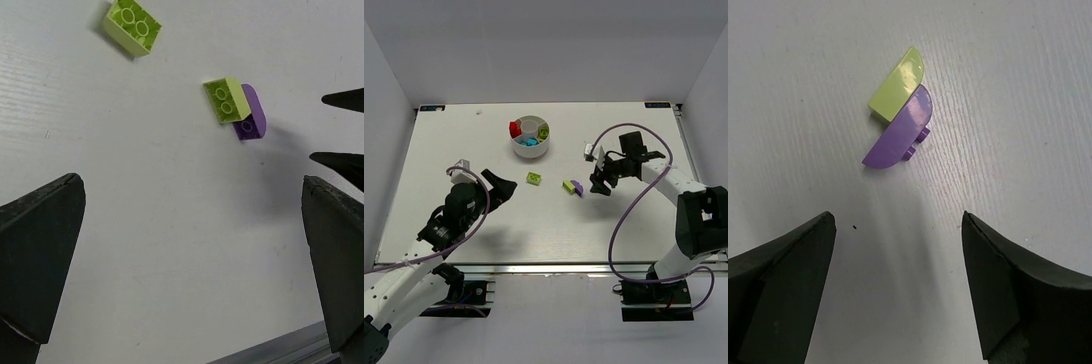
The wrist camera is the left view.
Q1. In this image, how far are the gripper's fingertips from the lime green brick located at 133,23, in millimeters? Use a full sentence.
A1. The lime green brick located at 133,23 lies roughly 221 mm from the fingertips.

